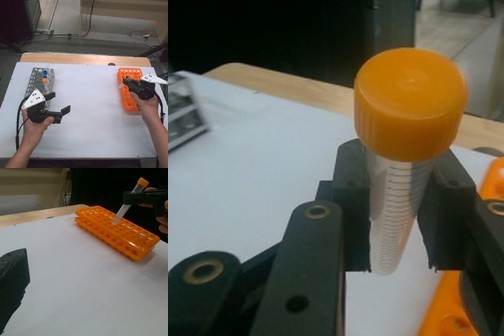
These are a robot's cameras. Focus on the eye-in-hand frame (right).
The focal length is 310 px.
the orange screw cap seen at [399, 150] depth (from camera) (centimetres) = 5
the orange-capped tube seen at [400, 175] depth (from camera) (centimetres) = 6
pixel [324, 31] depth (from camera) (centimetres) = 139
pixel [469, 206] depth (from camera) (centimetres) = 7
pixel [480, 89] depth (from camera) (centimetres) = 178
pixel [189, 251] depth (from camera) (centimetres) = 27
